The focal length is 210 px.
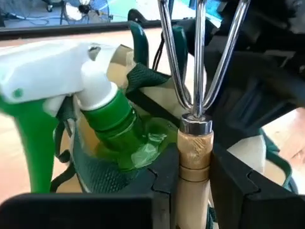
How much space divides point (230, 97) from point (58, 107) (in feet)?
0.34

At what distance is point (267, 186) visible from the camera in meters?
0.06

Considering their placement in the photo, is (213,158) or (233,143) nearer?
(213,158)

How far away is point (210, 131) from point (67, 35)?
0.54m

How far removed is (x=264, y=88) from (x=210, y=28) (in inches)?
2.99

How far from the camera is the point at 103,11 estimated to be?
2.84m

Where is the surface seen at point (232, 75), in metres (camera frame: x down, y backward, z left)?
(-0.027, -0.135, -0.054)

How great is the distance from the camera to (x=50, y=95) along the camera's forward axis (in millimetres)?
100

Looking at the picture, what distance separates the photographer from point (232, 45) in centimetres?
8.7

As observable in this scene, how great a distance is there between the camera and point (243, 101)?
0.427 feet

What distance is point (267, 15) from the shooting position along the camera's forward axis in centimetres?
11.8

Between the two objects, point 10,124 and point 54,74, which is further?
point 10,124

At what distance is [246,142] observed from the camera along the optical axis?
5.66 inches

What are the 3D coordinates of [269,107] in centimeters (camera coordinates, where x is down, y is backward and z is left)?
(-0.5, -13.1, -7.9)

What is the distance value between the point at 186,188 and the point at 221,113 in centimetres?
6.5

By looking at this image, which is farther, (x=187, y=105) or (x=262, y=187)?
(x=187, y=105)

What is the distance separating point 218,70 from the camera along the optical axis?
0.09m
